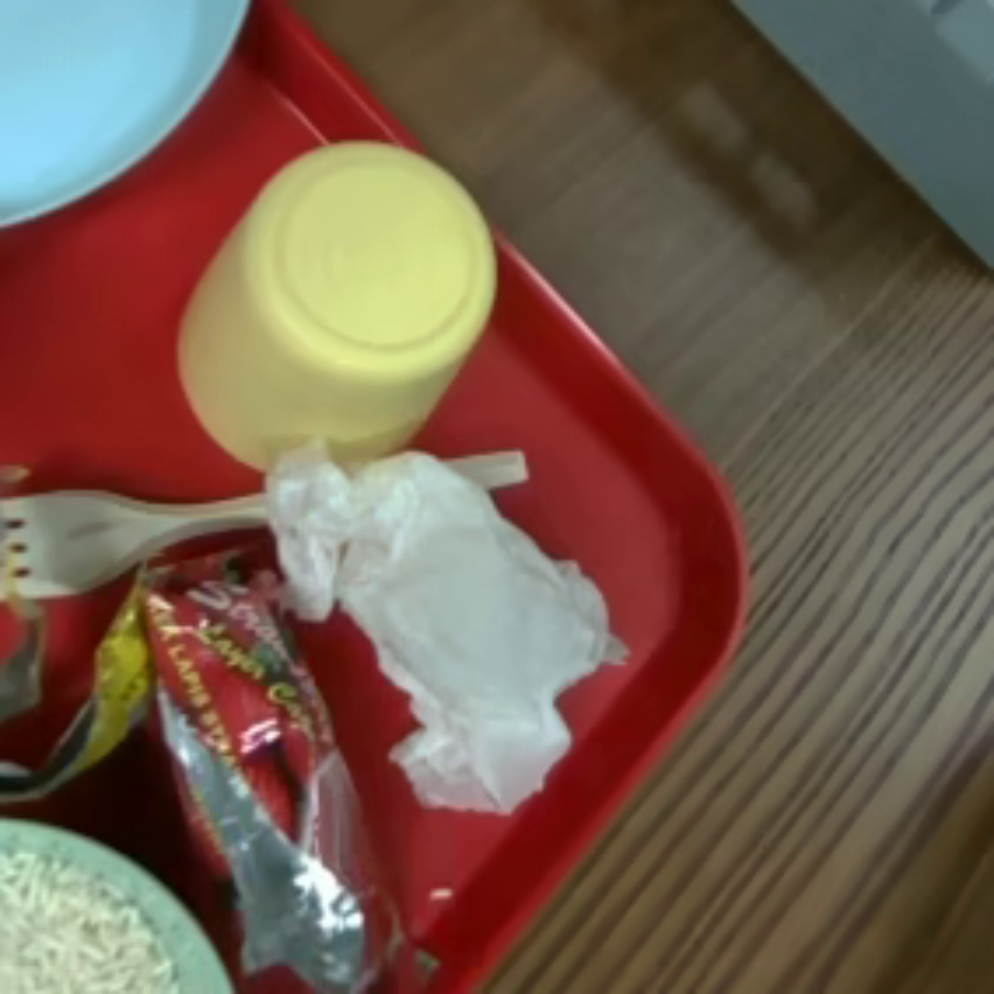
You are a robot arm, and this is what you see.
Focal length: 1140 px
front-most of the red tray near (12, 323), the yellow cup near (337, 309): the yellow cup
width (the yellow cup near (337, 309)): 5.7 centimeters
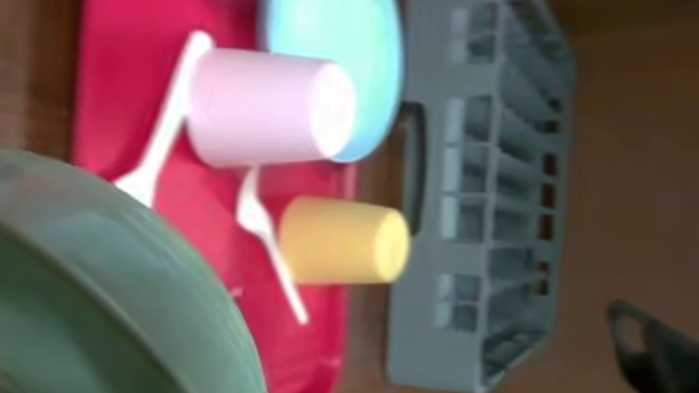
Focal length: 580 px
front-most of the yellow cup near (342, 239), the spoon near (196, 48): the spoon
